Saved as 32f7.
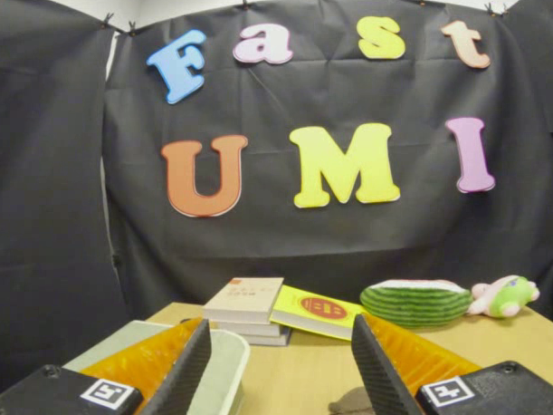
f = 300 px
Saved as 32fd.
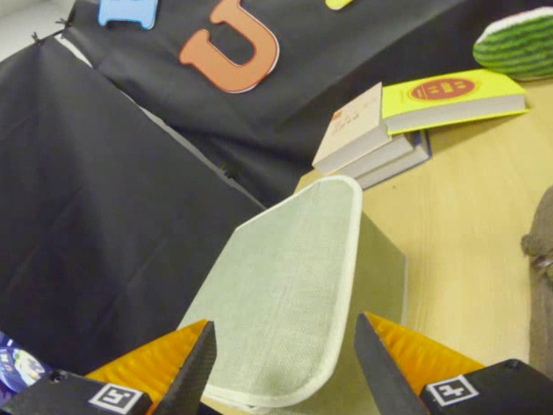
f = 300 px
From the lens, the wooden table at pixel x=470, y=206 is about 35 cm away.
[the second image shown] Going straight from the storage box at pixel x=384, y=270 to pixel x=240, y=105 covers 84 cm.
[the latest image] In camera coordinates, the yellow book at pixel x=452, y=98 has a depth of 42 cm.
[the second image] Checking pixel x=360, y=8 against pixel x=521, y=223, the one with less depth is pixel x=521, y=223.
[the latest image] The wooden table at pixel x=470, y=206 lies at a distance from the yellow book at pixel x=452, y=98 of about 23 cm.
